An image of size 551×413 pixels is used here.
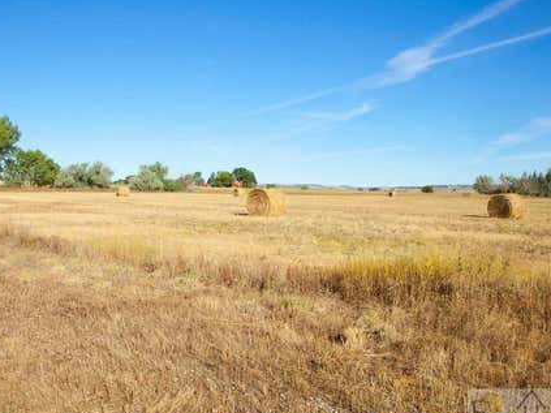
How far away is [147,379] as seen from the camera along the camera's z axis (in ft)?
11.3

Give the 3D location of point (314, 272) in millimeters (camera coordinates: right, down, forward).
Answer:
(729, 1306, 7410)

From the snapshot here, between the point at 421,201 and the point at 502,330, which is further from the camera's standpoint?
the point at 421,201

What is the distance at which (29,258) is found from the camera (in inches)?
349

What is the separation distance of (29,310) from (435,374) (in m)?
5.46

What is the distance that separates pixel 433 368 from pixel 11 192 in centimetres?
7411

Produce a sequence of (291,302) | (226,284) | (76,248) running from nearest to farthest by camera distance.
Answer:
(291,302) < (226,284) < (76,248)

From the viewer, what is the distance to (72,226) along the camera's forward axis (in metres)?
17.2

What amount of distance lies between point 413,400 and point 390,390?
0.73 feet

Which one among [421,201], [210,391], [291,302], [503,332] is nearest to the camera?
[210,391]

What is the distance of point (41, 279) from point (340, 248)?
8.53 metres

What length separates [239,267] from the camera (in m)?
7.69

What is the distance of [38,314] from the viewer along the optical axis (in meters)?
5.12

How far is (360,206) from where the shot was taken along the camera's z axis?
40.6 meters

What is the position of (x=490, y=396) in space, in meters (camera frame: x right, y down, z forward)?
(1.88, 1.69, 3.53)

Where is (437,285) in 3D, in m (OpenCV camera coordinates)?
(2.66, 1.34, 6.59)

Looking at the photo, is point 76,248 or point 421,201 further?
point 421,201

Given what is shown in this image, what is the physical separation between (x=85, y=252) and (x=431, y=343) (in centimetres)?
840

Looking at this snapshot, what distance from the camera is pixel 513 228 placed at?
1946 cm

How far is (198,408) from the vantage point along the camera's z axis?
119 inches

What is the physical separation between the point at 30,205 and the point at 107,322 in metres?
34.9

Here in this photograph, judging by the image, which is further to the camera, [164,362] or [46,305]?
[46,305]

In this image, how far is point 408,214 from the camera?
29.3m
